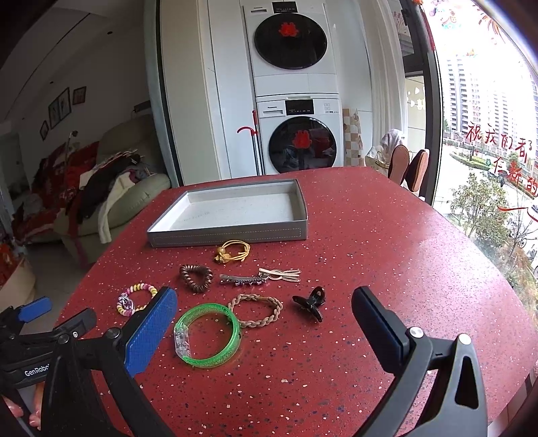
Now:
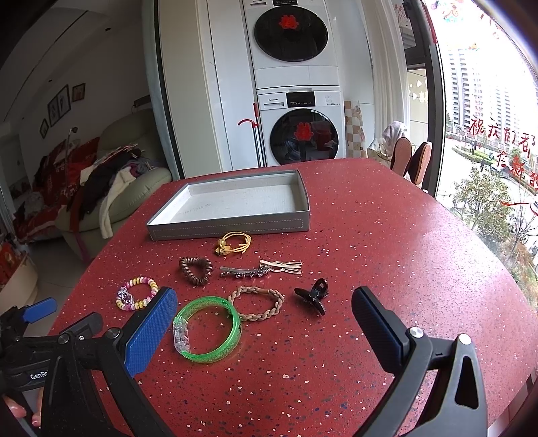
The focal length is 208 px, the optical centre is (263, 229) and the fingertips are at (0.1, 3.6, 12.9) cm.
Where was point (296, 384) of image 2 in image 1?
[294, 388]
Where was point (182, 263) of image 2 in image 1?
[182, 270]
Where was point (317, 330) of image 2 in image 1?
[314, 336]
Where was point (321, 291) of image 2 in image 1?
[318, 299]
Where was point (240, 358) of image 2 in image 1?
[239, 363]
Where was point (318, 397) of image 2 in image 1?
[315, 400]
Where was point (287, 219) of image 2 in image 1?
[285, 228]
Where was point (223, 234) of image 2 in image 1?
[222, 242]
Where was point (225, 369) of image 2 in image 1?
[225, 374]
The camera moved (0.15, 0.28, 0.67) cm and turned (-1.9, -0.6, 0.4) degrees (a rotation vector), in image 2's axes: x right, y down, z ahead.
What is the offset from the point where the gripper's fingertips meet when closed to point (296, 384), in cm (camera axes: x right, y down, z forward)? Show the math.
In image 1: (294, 388)
Lens distortion: too large to triangulate
Depth ~ 13.5 cm
Right of the camera ~ 2.8 cm
Down from the camera ~ 12.9 cm
From the fingertips = (right, down, depth) - fingertips = (2.8, 12.9, 13.5) - (0.1, 3.6, 12.9) = (2.7, 9.3, 0.6) cm
Would the fingertips close on that exact spot? no
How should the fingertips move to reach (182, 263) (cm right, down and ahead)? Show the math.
In image 1: (182, 270)
Lens distortion: small
Without the rotation = (182, 270) rotated by (1.9, 0.6, -0.4) degrees = (185, 263)
Parallax in x = 185 - 182 = 3 px, too small to triangulate
Depth ~ 26.2 cm
Right of the camera ~ -11.0 cm
Down from the camera ~ 4.6 cm
From the fingertips = (right, down, depth) - fingertips = (-11.0, 4.6, 26.2) - (0.1, 3.6, 12.9) = (-11.1, 1.0, 13.3) cm
Would the fingertips close on that exact spot? no
